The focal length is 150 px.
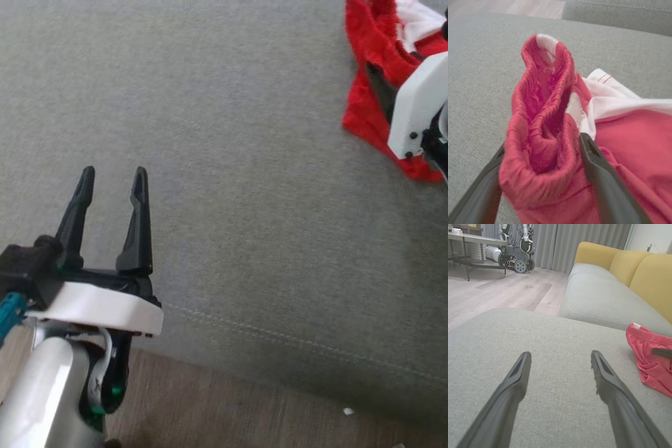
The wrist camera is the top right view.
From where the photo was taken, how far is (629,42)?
9.82 inches

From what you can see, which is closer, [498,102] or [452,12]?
[498,102]

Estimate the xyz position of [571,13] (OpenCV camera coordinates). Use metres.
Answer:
(0.026, -0.239, 0.394)

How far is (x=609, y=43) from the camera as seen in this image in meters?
0.25

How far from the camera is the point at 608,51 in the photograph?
23.8cm

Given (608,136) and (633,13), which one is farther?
(633,13)

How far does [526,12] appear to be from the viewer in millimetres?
1067

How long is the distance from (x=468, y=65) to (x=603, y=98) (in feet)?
0.73

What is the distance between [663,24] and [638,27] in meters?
0.05

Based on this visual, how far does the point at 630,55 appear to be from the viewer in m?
0.23

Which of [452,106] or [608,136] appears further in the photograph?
[452,106]

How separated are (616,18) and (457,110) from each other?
369 mm

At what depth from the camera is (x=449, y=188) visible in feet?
0.46

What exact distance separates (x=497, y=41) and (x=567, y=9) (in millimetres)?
215

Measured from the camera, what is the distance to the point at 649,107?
153 millimetres

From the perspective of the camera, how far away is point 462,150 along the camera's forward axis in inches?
6.38

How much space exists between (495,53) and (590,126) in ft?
0.69

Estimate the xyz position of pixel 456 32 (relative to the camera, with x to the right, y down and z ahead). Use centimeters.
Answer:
(-22.2, -17.1, 32.1)

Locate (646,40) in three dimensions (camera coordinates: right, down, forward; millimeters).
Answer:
(130, -107, 249)

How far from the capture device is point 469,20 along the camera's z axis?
35.0 cm

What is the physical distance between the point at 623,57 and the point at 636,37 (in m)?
0.06

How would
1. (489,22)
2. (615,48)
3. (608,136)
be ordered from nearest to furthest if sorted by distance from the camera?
(608,136) < (615,48) < (489,22)

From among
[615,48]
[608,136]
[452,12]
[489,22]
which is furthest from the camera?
[452,12]
